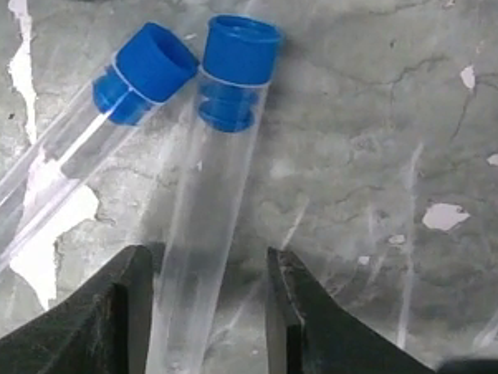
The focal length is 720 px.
Give an estimate of the overall length of the blue cap seen at (153, 68). Use a full sentence.
Answer:
The maximum extent of the blue cap seen at (153, 68) is roughly 1.9 centimetres.
For a 3 centimetres opening, is the blue cap seen at (153, 68) narrow enough? Write 1 for yes and 0 for no.
Answer:
1
